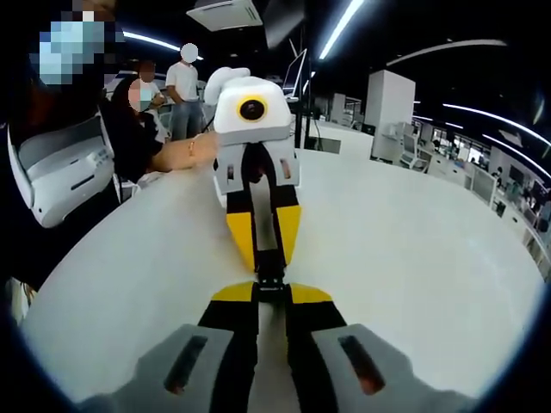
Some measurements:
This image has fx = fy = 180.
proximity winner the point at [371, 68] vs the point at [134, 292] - the point at [134, 292]
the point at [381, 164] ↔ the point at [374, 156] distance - 418.9 centimeters
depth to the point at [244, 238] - 15.0 centimeters
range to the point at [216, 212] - 22.3 centimeters
